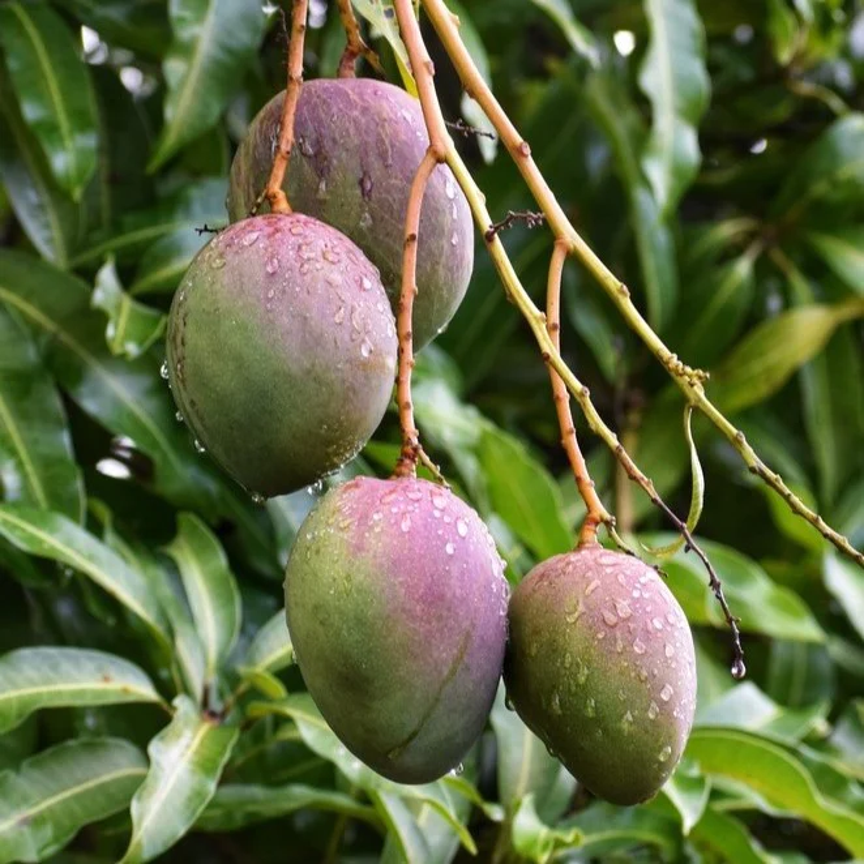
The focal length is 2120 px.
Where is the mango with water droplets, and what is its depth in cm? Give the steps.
Pixel: (397, 621)
Endpoints: (379, 480), (420, 781)
Apparent size = √((420 - 379)² + (781 - 480)²) = 304 px
Real size ≈ 10.3 cm
Distance = focal length × real size / apparent size = 2120 × 10.3 / 304 = 71.8 cm
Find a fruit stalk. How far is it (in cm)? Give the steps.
Pixel: (567, 414)
Endpoints: (556, 242), (590, 542)
Apparent size = √((590 - 556)² + (542 - 242)²) = 302 px
Real size ≈ 10.9 cm
Distance = focal length × real size / apparent size = 2120 × 10.9 / 302 = 76.5 cm
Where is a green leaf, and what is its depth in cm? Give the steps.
Pixel: (276, 805)
Endpoints: (201, 813), (372, 808)
Apparent size = √((372 - 201)² + (813 - 808)²) = 171 px
Real size ≈ 8.5 cm
Distance = focal length × real size / apparent size = 2120 × 8.5 / 171 = 105.4 cm
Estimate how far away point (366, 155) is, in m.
0.775
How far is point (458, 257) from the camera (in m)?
0.791
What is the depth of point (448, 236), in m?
0.786
